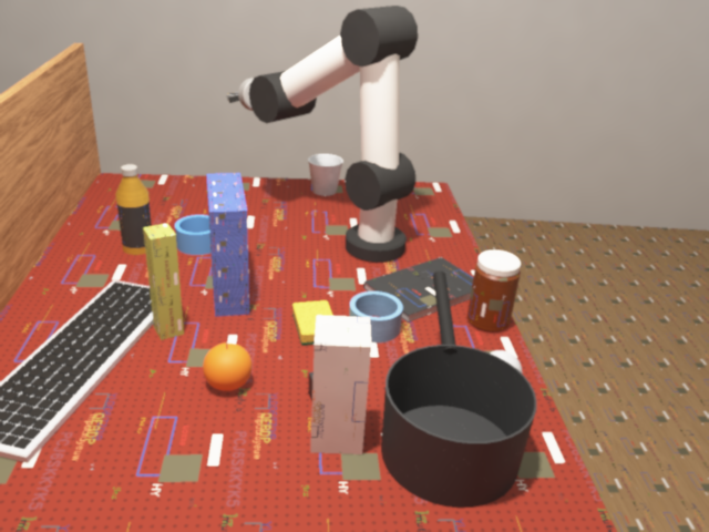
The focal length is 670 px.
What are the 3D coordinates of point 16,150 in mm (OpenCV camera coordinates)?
(-622, -213, 1231)

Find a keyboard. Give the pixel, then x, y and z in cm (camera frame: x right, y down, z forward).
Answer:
[70, 367], at (-43.9, 15.7, 103.5)

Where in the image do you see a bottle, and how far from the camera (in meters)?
[133, 211], 1.339 meters

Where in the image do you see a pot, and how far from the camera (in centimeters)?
[456,410], 101.9 centimeters

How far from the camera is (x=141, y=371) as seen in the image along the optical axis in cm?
106.2

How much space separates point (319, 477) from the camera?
89.4cm

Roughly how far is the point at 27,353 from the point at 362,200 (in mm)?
675

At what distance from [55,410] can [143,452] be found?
150mm

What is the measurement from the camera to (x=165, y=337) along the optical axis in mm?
1138

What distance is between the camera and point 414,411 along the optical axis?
39.82 inches

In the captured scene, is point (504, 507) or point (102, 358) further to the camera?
point (102, 358)

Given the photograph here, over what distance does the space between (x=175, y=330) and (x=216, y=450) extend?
0.935ft

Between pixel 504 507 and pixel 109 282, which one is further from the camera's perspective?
pixel 109 282

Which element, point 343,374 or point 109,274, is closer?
point 343,374

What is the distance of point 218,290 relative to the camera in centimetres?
118.2

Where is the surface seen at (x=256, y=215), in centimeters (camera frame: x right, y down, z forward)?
(-23.2, -11.9, 158.4)

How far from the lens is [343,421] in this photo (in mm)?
903

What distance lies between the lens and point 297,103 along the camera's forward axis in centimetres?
143.0

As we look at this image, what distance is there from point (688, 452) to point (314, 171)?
1625 mm

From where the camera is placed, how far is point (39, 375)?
101.9cm
